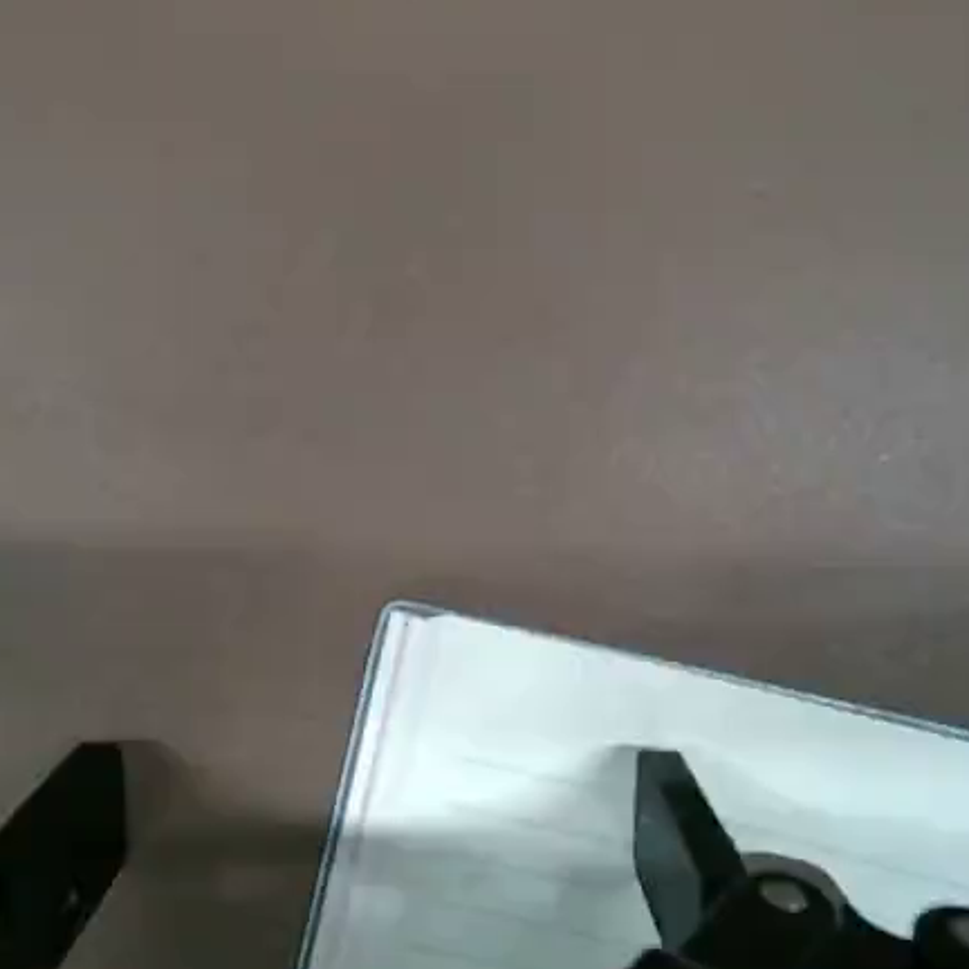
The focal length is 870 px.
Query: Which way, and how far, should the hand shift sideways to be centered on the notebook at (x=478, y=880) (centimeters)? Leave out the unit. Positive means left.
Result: -1.6
